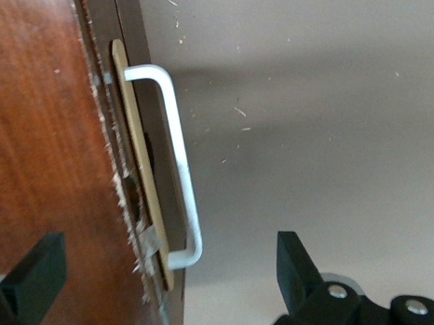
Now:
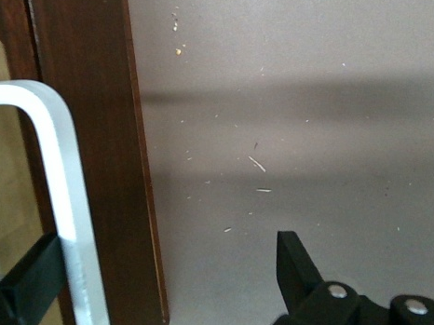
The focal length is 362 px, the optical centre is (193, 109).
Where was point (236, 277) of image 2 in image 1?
[231, 194]
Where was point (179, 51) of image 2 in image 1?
[181, 41]
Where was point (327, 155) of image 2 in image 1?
[283, 99]
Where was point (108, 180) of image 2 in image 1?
[153, 131]
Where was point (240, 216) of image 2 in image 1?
[231, 149]
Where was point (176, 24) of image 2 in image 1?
[177, 23]
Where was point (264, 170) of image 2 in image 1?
[244, 115]
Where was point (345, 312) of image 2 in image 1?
on the gripper
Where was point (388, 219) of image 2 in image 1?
[323, 134]
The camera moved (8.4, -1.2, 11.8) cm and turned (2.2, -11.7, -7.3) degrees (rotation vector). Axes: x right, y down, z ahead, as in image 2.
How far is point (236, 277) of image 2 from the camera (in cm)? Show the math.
Same point in image 1: (231, 194)
Lens distortion: small
With the camera's turn undone = (231, 194) rotated by (-2.2, 11.7, 7.3) degrees = (296, 222)
Disparity in x = 296 - 236 = 60 px
Pixels from centre = 296 - 193 = 103 px
Depth = (focal length * move right - pixels from centre * move ahead) / disparity = (362 * 8.4 - 103 * 11.8) / 60 = (3040.8 - 1215.4) / 60 = 1825.4 / 60 = 30.4 cm
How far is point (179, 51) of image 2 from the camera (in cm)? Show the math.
Same point in image 1: (181, 41)
Lens distortion: small
With the camera's turn undone = (181, 41) rotated by (-2.2, 11.7, 7.3) degrees = (263, 58)
Disparity in x = 263 - 179 = 84 px
Pixels from centre = 263 - 193 = 70 px
Depth = (focal length * move right - pixels from centre * move ahead) / disparity = (362 * 8.4 - 70 * 11.8) / 84 = (3040.8 - 826) / 84 = 2214.8 / 84 = 26.4 cm
